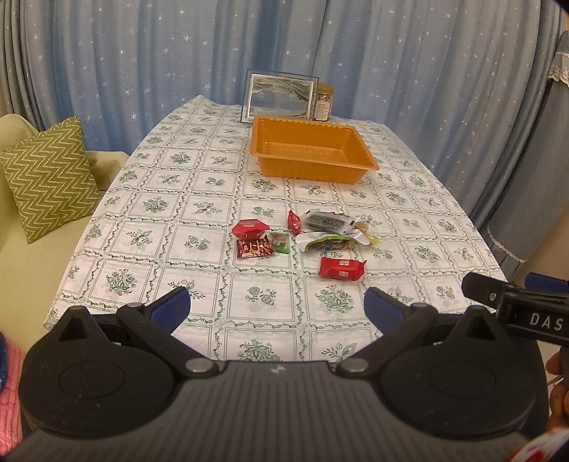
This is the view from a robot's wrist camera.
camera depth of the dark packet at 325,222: 43 cm.
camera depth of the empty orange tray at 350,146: 65 cm.
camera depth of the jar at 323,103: 79 cm.
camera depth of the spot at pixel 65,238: 75 cm.
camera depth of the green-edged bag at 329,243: 42 cm.
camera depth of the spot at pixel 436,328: 8 cm.
